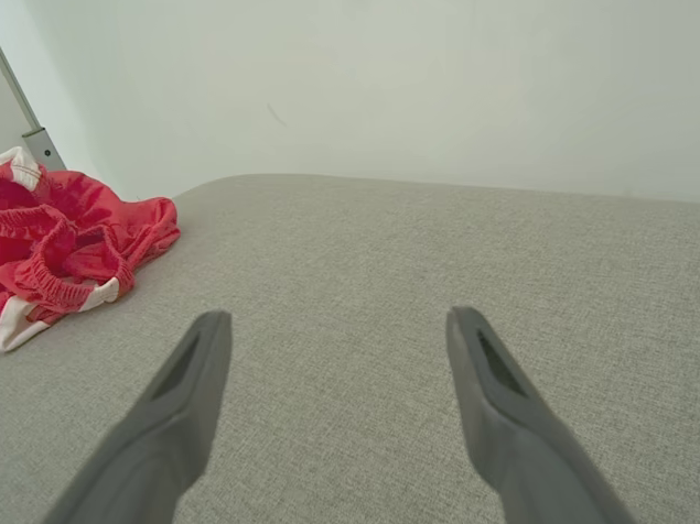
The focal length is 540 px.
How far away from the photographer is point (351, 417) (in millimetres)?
240

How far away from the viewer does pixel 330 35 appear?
2.143 feet

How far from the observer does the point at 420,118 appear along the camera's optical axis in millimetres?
630

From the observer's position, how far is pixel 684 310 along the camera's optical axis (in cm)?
24.9

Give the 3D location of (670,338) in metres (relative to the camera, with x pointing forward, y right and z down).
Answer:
(0.234, 0.144, 0.034)

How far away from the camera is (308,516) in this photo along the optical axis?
205mm

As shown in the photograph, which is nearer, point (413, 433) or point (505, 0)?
point (413, 433)

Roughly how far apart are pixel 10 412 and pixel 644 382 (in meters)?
0.351

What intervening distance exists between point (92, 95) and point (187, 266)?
0.768 meters

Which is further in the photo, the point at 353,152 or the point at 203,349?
the point at 353,152

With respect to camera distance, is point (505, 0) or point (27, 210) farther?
point (505, 0)

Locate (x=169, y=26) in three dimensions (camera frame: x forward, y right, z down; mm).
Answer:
(814, -262, -342)

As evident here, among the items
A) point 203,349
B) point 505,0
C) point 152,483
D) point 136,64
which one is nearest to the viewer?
point 152,483

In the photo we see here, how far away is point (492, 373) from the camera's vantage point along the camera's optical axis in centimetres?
8.9

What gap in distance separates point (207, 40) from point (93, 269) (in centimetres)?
48.2

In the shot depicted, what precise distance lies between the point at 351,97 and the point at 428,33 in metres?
0.130

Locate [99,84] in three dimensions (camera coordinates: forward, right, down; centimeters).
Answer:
(99.0, -44.6, -31.7)

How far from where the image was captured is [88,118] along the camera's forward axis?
3.513 feet

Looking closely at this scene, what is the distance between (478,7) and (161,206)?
354 millimetres

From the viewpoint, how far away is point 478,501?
7.49 inches

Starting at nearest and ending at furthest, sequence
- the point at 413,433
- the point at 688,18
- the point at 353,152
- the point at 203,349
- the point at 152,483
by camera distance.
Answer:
1. the point at 152,483
2. the point at 203,349
3. the point at 413,433
4. the point at 688,18
5. the point at 353,152

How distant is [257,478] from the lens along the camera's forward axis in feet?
0.743

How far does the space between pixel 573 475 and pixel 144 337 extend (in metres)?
0.321
